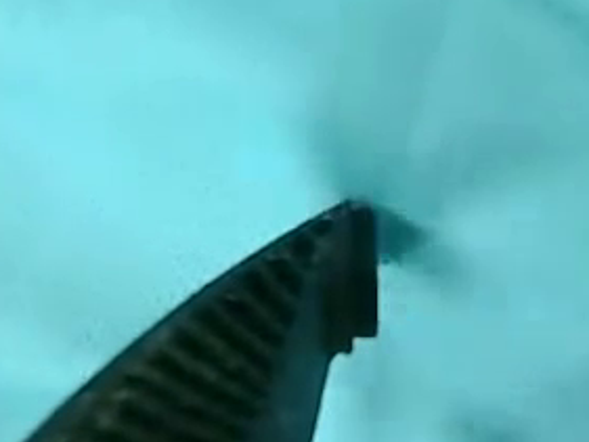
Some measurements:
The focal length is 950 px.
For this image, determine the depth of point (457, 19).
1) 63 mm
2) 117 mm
2

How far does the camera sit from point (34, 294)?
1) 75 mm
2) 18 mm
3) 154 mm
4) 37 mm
3

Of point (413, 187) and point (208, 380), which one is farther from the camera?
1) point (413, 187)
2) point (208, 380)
1

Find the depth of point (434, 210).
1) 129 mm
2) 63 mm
1

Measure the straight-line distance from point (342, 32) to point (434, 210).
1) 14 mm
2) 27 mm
2

